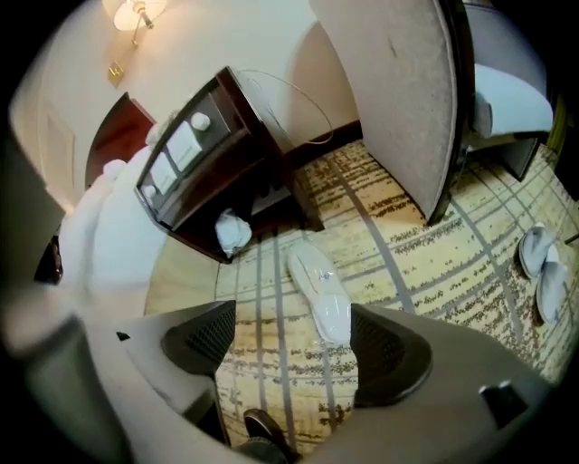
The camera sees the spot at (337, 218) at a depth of 475 mm.
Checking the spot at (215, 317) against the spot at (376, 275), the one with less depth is the spot at (215, 317).
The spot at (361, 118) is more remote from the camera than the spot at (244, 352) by 74 mm.
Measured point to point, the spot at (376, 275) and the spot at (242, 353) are 506 mm apart.
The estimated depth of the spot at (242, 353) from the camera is 376 mm.
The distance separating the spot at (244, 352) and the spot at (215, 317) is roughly 491 mm.
